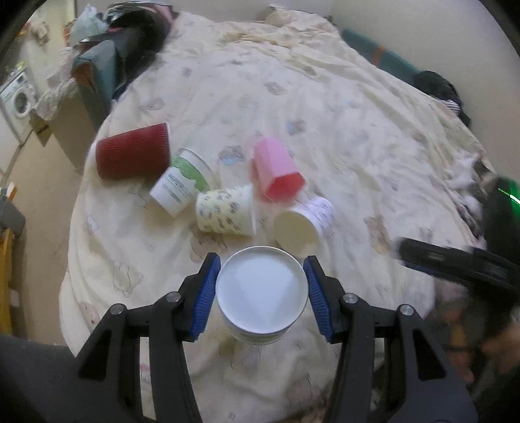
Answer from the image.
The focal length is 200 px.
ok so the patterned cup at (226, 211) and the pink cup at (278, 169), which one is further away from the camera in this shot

the pink cup

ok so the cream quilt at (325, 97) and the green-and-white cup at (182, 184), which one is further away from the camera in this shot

the cream quilt

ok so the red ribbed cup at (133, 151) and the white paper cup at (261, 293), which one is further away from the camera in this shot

the red ribbed cup

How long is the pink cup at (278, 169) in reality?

Probably 11.1 cm.

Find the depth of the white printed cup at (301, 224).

Maybe 23.4 cm.

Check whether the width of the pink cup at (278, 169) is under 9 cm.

yes

